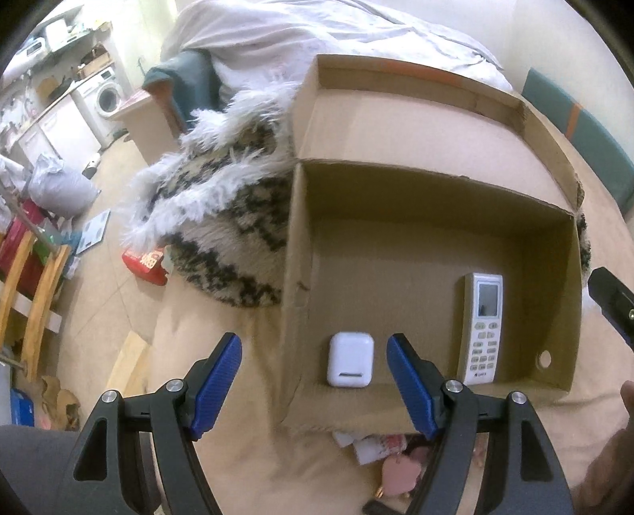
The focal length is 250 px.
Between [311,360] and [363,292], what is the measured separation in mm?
87

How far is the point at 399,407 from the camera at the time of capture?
16.7cm

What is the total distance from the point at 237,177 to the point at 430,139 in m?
0.180

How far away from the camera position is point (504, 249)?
24.2 centimetres

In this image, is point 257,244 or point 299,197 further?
point 257,244

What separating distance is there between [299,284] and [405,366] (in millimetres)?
116

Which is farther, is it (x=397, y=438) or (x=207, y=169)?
(x=207, y=169)

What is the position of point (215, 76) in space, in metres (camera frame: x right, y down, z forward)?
(-0.203, -0.372, 0.369)

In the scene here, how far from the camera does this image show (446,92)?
23.3 centimetres

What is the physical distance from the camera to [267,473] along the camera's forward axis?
0.560ft

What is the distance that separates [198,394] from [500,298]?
0.925ft

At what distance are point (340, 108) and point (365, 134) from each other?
58 millimetres

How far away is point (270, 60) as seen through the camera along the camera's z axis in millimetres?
330

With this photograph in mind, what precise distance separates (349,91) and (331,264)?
0.689 ft

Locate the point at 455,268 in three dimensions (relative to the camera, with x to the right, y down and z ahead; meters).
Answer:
(0.154, 0.010, 0.243)

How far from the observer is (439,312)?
235mm

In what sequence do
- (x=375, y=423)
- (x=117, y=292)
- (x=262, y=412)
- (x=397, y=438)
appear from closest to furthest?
(x=375, y=423) < (x=397, y=438) < (x=262, y=412) < (x=117, y=292)

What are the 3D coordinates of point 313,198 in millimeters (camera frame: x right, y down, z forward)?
(-4, -53, 218)

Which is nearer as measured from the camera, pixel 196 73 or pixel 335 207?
pixel 335 207

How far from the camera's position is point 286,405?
149 mm

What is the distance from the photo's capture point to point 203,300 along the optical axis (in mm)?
273

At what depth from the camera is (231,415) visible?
0.203 meters

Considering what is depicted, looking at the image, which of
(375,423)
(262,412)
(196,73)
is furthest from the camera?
(196,73)
